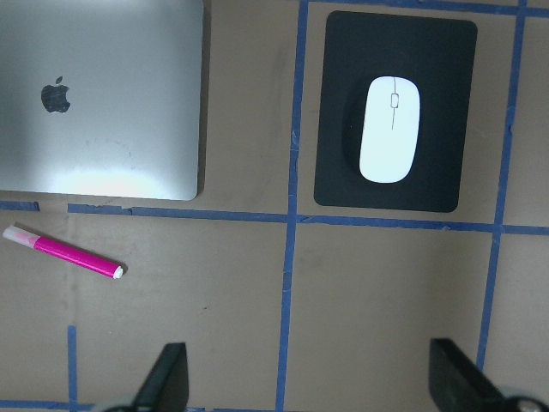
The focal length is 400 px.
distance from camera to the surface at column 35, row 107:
42.2 cm
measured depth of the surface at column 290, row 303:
46.6 cm
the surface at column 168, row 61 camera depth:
42.0 cm
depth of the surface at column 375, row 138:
42.0 cm
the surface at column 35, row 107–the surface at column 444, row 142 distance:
44.6 cm
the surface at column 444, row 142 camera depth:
44.7 cm
